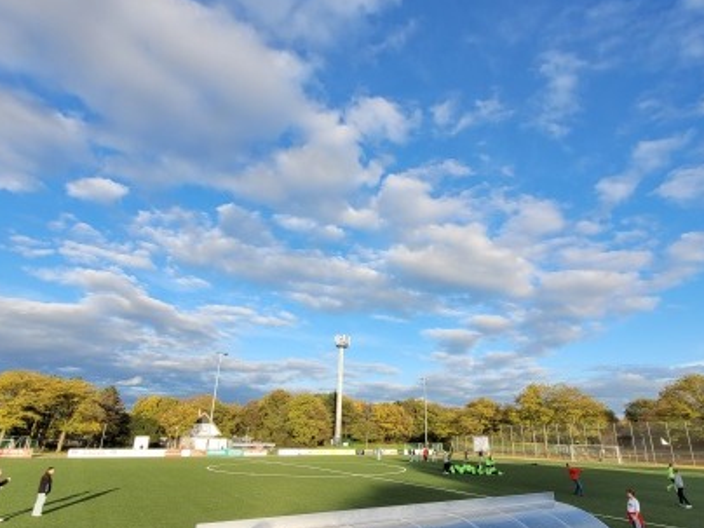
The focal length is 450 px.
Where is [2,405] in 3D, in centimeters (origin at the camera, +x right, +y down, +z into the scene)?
(-5516, 2289, 7220)

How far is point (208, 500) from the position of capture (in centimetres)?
2302

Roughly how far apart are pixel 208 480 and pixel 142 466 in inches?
665

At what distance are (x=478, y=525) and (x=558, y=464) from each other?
5919 centimetres

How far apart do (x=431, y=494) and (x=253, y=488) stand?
37.3ft

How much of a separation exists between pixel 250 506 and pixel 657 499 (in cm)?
2311

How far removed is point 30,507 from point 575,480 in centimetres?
2817

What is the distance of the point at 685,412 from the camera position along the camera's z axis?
2963 inches

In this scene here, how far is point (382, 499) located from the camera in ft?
77.5

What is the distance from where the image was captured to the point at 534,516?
282 inches

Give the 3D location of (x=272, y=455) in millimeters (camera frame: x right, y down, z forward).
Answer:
(-12112, 30008, 68114)

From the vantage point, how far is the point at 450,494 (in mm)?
25876

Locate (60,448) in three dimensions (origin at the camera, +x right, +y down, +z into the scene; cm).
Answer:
(-5100, 3292, 7883)

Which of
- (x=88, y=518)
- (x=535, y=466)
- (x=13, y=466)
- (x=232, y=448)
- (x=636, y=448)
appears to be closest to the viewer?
(x=88, y=518)

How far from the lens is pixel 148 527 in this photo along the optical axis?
17.0 metres

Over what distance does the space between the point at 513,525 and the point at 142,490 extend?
2677 cm

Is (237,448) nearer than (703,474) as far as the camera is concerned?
No

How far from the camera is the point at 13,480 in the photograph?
99.5 feet

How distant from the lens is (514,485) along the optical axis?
3038 cm

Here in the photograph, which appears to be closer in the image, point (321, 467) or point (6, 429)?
point (321, 467)

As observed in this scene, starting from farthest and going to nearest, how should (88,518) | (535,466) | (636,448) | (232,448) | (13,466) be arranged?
(232,448) → (636,448) → (535,466) → (13,466) → (88,518)

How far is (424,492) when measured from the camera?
26.5 m

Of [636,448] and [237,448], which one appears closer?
[636,448]
